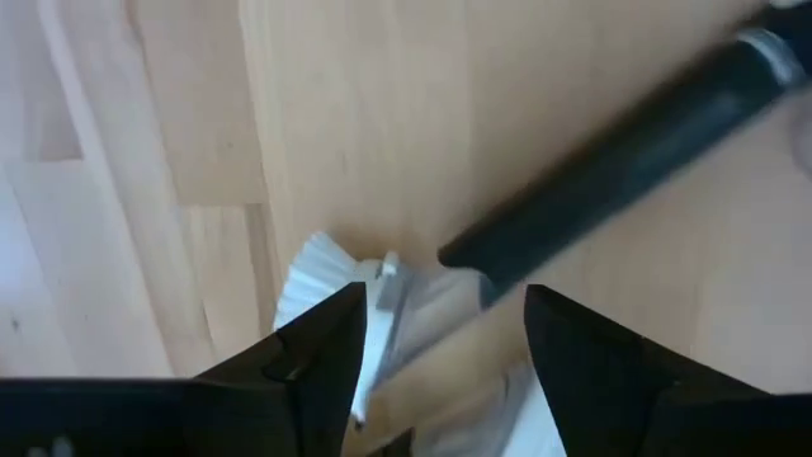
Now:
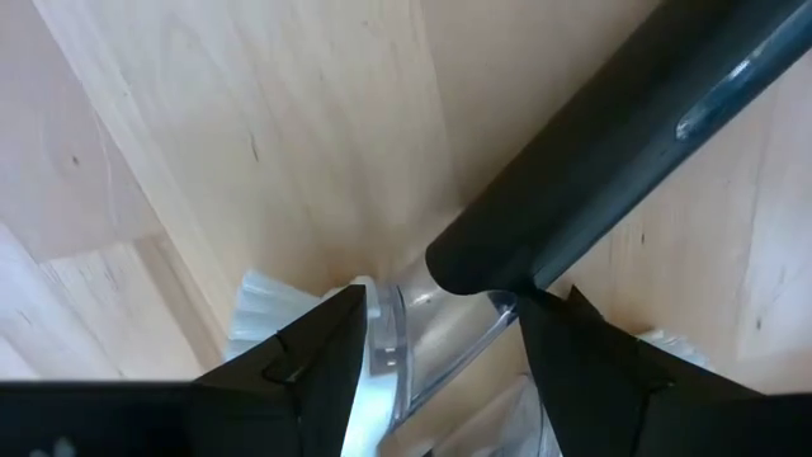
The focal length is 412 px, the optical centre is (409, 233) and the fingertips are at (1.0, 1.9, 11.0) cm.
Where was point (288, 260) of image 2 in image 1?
[344, 235]
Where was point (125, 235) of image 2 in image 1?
[241, 200]
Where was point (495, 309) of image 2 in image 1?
[481, 296]
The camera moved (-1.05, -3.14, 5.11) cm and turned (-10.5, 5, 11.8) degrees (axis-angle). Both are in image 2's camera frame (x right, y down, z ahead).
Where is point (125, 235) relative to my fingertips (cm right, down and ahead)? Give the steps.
Same point in image 1: (241, 200)
Lens distortion: small
With the camera's turn undone = (241, 200) rotated by (10.5, -5, -11.8) degrees = (181, 161)
Parallax in y = 161 − 235 = -74 px
Pixels from centre = 161 − 233 = -72 px
Depth = (focal length × move down − pixels from centre × move ahead) ÷ parallax = (412 × (-3.14) − (-72) × 5.11) ÷ (-74) = (-1293.68 − (-367.92)) ÷ (-74) = -925.76 ÷ (-74) = 12.5 cm
Right of the camera = (x − centre x) × depth ÷ focal length = (125 − 409) × 12.5 ÷ 412 = -8.6 cm
Down from the camera = (y − centre y) × depth ÷ focal length = (235 − 233) × 12.5 ÷ 412 = 0.1 cm
Offset = (right, down, depth) − fingertips = (-8.6, 0.1, 12.5) − (1.0, 1.9, 11.0) = (-9.6, -1.8, 1.5) cm
Would closing now pinch that exact spot? no
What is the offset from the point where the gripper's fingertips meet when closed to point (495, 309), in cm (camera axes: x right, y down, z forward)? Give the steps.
Same point in image 1: (481, 296)
Lens distortion: small
With the camera's turn undone = (481, 296) rotated by (10.5, -5, -11.8) degrees = (448, 208)
Parallax in y = 208 − 309 = -101 px
Pixels from centre = 208 − 233 = -25 px
Depth = (focal length × move down − pixels from centre × move ahead) ÷ parallax = (412 × (-3.14) − (-25) × 5.11) ÷ (-101) = (-1293.68 − (-127.75)) ÷ (-101) = -1165.93 ÷ (-101) = 11.5 cm
Right of the camera = (x − centre x) × depth ÷ focal length = (495 − 409) × 11.5 ÷ 412 = 2.4 cm
Down from the camera = (y − centre y) × depth ÷ focal length = (309 − 233) × 11.5 ÷ 412 = 2.1 cm
Offset = (right, down, depth) − fingertips = (2.4, 2.1, 11.5) − (1.0, 1.9, 11.0) = (1.4, 0.2, 0.5) cm
Would closing now pinch that exact spot? yes
